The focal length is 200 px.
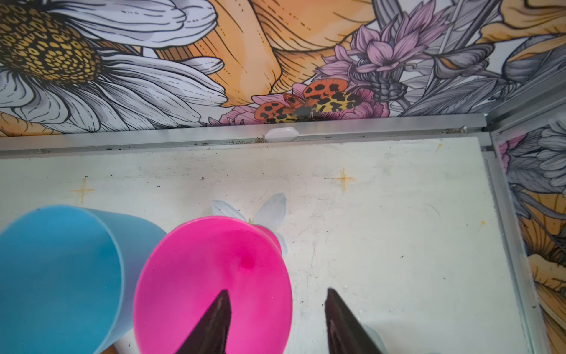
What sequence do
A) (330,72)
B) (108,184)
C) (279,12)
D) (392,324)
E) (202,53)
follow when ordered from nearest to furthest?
(279,12)
(202,53)
(330,72)
(392,324)
(108,184)

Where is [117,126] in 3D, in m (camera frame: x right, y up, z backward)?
(-0.251, 0.090, -0.312)

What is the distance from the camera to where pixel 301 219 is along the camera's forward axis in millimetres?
272

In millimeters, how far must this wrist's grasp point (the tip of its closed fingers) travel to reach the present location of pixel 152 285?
70

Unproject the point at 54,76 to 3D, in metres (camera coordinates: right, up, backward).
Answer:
(-0.237, 0.111, -0.211)

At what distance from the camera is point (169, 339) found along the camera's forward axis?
0.363 feet

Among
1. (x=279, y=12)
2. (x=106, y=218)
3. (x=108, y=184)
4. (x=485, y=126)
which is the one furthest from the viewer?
(x=485, y=126)

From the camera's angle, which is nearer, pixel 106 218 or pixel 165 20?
pixel 106 218

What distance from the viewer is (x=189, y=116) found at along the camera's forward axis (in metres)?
0.295

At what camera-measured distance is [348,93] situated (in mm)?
260

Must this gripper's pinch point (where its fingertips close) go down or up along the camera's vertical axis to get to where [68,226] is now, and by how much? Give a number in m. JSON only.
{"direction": "up", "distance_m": 0.027}

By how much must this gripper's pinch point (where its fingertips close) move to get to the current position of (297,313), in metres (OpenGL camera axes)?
(0.027, -0.098, -0.156)

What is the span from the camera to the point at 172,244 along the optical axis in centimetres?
11.4

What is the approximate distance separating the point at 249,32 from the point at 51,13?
0.492 feet

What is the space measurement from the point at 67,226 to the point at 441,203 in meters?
0.391

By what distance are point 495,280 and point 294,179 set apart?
0.936 ft

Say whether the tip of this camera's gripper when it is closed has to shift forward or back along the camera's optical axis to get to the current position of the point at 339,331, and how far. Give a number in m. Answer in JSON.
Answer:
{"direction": "back", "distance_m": 0.024}

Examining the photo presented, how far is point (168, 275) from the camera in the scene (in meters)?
0.119

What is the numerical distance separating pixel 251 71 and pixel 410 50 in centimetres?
16.3

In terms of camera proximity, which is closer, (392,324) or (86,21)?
(86,21)

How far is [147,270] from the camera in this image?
0.348 feet

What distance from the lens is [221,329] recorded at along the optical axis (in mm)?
78

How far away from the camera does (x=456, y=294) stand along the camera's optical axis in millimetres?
251

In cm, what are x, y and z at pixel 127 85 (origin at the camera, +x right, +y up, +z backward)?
(-17.3, 11.0, -22.8)

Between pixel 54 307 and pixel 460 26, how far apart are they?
0.376 m

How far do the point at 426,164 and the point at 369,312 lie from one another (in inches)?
8.11

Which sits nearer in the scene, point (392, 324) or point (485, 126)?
point (392, 324)
